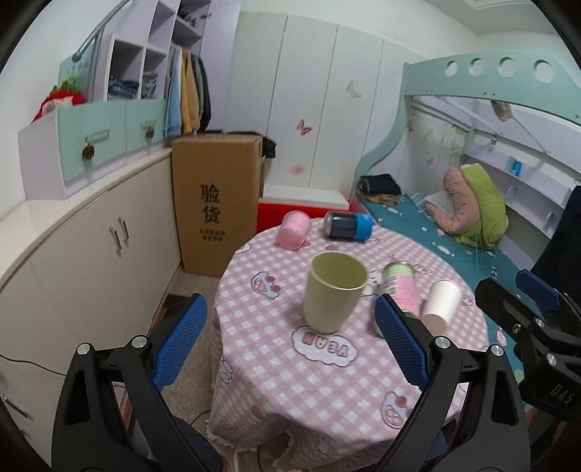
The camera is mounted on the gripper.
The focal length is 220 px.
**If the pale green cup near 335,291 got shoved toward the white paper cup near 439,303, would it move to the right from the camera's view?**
yes

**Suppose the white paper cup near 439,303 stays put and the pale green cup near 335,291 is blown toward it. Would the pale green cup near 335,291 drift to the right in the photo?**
yes

